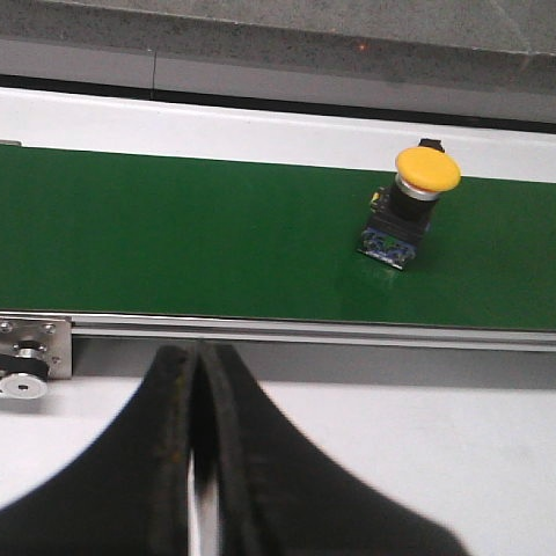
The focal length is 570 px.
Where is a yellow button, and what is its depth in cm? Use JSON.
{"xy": [428, 168], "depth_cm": 35.0}
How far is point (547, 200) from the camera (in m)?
0.45
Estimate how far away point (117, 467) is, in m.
0.07
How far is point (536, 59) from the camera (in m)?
0.57
